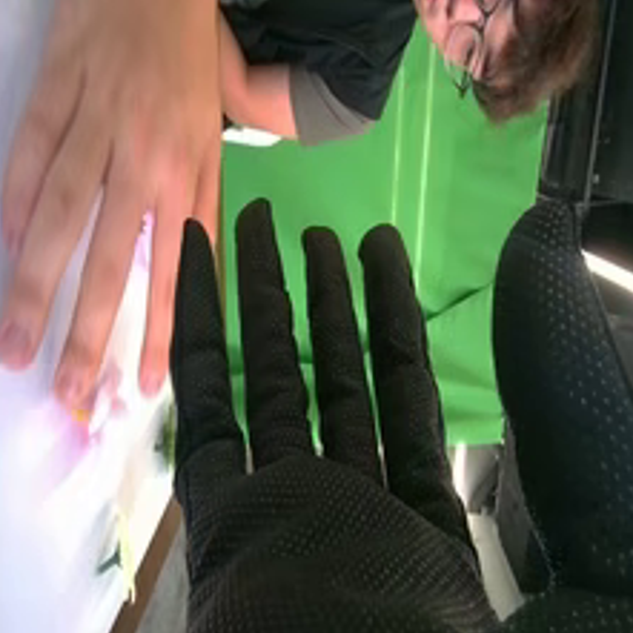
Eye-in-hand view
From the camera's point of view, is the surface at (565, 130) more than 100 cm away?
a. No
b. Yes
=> b
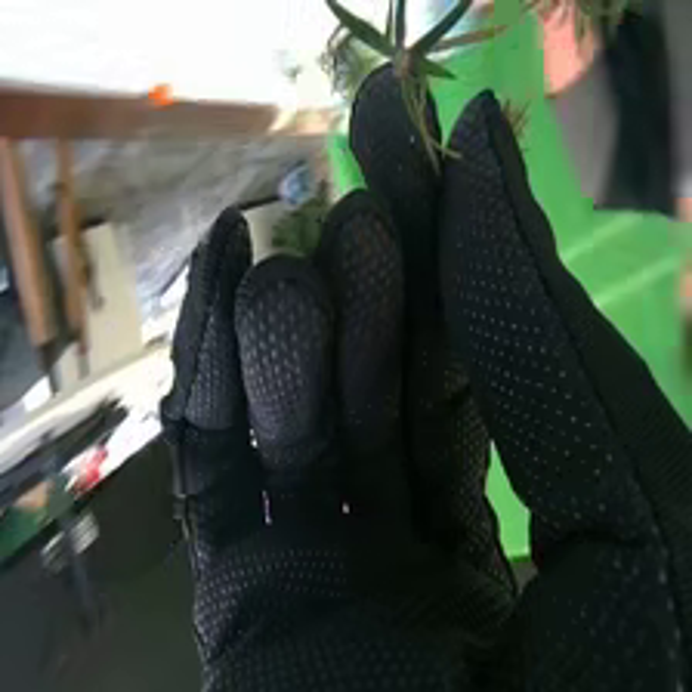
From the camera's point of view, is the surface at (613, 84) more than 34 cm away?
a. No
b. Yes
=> b
